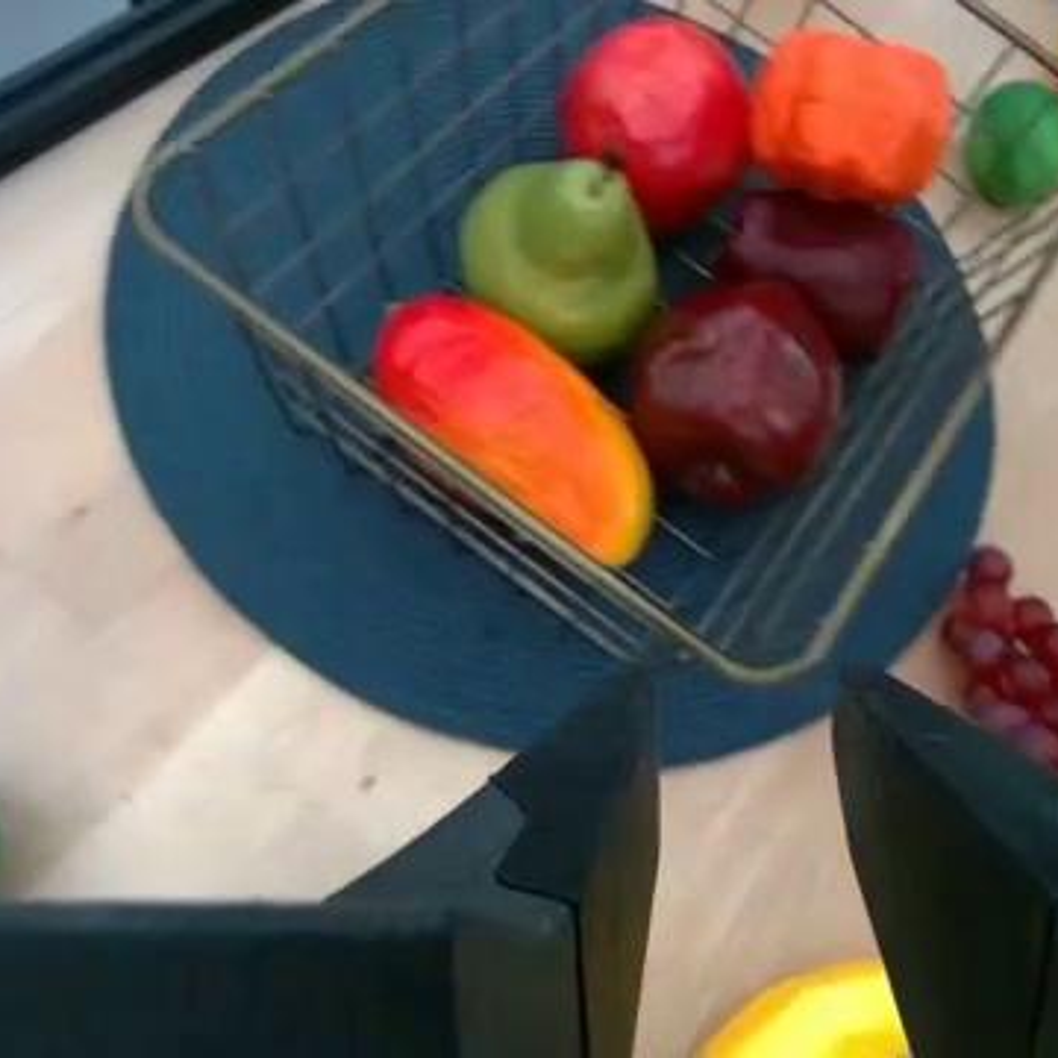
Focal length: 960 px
The green pear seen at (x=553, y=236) stays put; if you carried the basket seen at (x=333, y=171) there, would you move it right or left across the image?
Answer:
right
With the gripper fingers opening to 0.04 metres, is the green pear narrow enough to fit between them?
Answer:
no
From the camera's view, does the dark red apple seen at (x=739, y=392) sit to the right or to the left of the green pear?
Answer:
right
Is the dark red apple narrow enough for gripper fingers that max out at 0.05 metres?
Answer:
no
To get to the basket seen at (x=333, y=171), what vertical direction in the photo does the dark red apple need to move in?
Answer:
up
